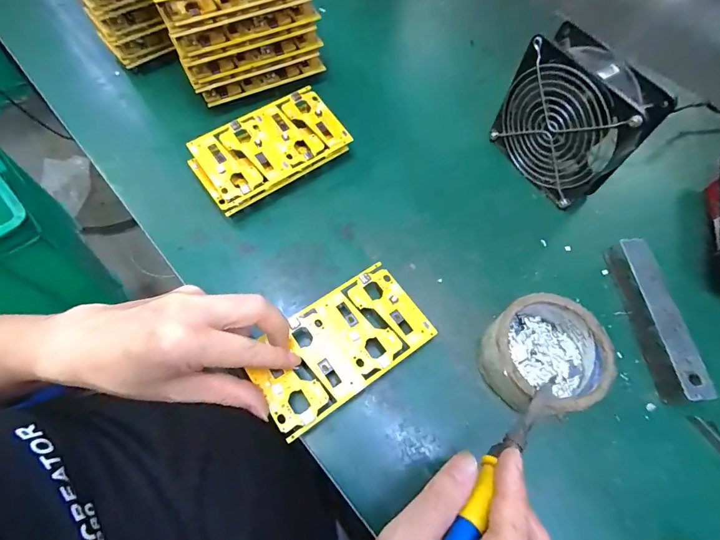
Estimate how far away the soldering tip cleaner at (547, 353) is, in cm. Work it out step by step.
Edges: (478, 353), (615, 353)
True size ≈ 10.7 cm
Size in pixels = 615 - 478 = 137 px
Focal length ≈ 380 px
Distance = focal length × true size / size in pixels = 380 × 10.7 / 137 = 29.7 cm
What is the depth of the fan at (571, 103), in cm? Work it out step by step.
Edges: (621, 59), (515, 168)
True size ≈ 14.2 cm
Size in pixels = √((621 - 515)² + (168 - 59)²) = 152 px
Distance = focal length × true size / size in pixels = 380 × 14.2 / 152 = 35.5 cm
